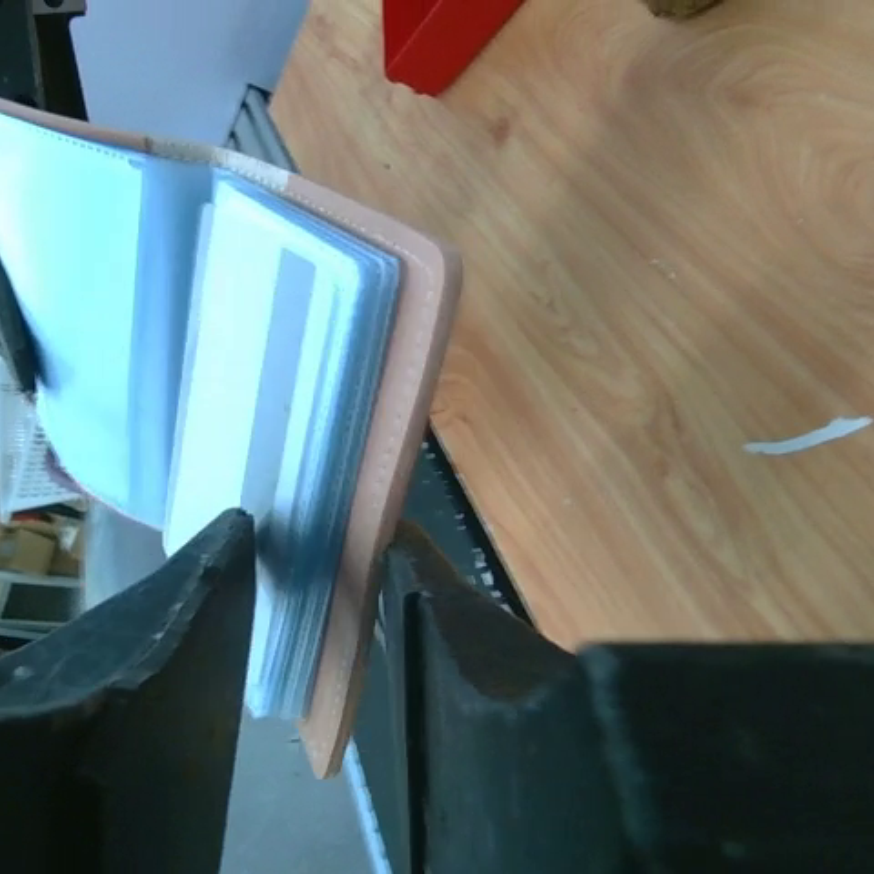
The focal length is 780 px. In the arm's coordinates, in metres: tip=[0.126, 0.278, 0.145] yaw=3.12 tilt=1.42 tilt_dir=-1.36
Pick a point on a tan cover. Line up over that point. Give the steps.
Tan cover: at (428, 277)
Spot straight below the gripper: (741, 600)
Offset right in the image ≈ 0.048 m, after correcting for the viewing angle (in raw pixels, the point is left of the landing spot)
Offset up in the image ≈ 0.025 m
Image right, in the arm's axes = (cos(yaw), sin(yaw)) = (cos(3.12), sin(3.12)) = (-1.000, 0.022)
Image up, in the arm's axes = (-sin(yaw), cos(yaw)) = (-0.022, -1.000)
Move = offset right * image right + offset up * image up = 0.048 * (-1.000, 0.022) + 0.025 * (-0.022, -1.000) = (-0.049, -0.024) m
Goal = tip + move = (0.126, 0.278) + (-0.049, -0.024) = (0.077, 0.254) m
Distance to move = sqrt((-0.049)^2 + (-0.024)^2) = 0.055 m
Lined up before moving (within 0.02 m)? 0.055 >= 0.02, so no
